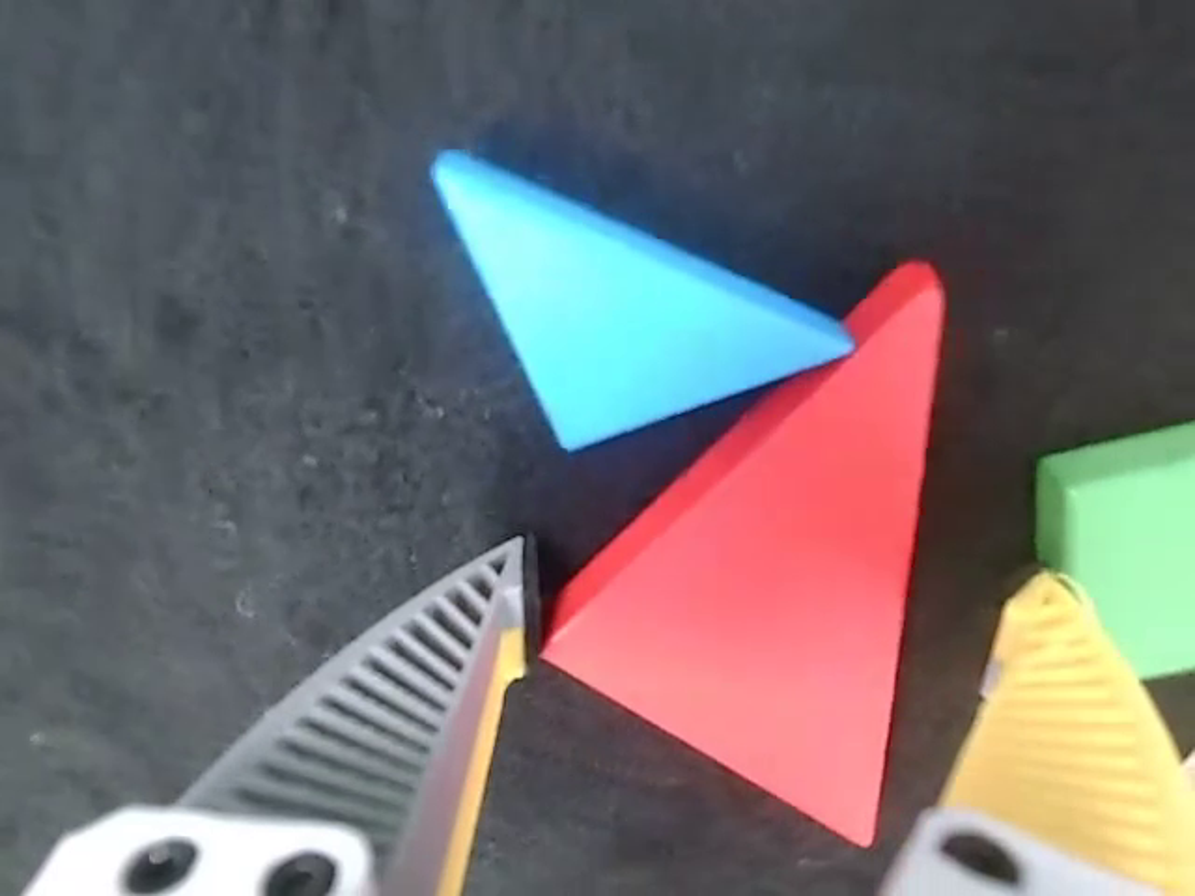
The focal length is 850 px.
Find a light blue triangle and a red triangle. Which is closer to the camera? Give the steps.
Light blue triangle: pixel (617, 308), depth ≈ 8.6 cm
Red triangle: pixel (785, 618), depth ≈ 10.8 cm
Comparison: 8.6 < 10.8
Closer: light blue triangle
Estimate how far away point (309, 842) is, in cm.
7.1
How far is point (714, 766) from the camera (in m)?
0.133
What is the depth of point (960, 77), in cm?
8.3
